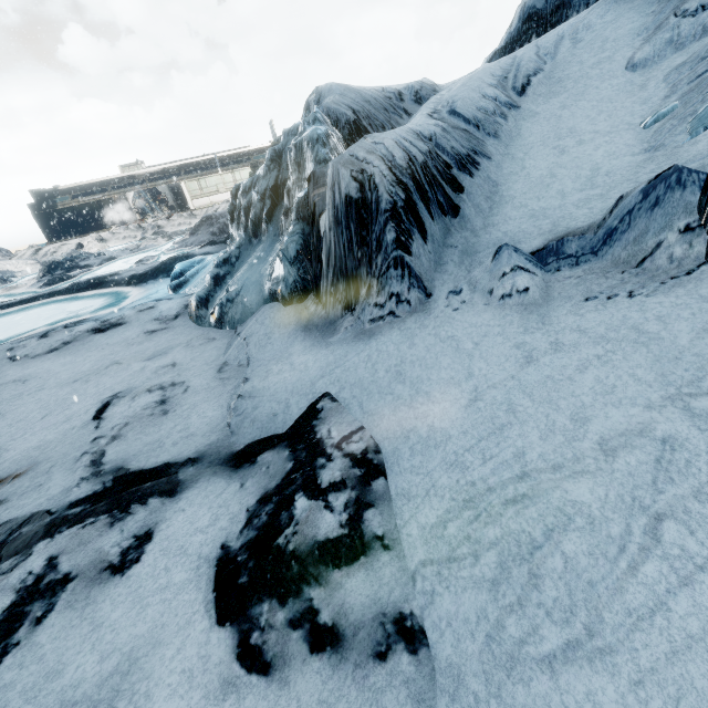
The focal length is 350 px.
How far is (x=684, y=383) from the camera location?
2.73 m

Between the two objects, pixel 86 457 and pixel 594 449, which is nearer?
pixel 594 449

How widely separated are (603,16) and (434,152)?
640 cm

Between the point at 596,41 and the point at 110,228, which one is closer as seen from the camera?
the point at 596,41

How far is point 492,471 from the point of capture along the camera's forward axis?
3051 mm

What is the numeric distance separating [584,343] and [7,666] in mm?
5645

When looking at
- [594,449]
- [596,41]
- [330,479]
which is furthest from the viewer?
[596,41]

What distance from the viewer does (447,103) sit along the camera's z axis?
7.46 metres

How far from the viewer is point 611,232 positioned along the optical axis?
398cm

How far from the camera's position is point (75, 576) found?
10.9 feet

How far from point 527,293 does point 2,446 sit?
8.95 m

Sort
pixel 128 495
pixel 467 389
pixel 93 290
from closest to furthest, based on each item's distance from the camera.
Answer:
pixel 467 389 → pixel 128 495 → pixel 93 290

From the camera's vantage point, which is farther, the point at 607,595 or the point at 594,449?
the point at 594,449

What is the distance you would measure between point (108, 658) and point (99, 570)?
2.78ft

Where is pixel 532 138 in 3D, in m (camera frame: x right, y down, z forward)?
(3.29, -3.97, 6.53)

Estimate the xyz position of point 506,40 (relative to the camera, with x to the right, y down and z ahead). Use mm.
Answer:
(6751, -13919, 15711)

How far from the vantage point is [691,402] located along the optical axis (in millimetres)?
2615

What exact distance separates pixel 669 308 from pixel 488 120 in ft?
18.5

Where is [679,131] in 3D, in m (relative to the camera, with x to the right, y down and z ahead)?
(4.32, -2.96, 4.70)

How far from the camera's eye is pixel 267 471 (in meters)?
4.01

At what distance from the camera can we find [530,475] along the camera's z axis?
287cm

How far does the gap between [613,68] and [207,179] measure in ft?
126

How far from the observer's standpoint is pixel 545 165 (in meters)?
5.88
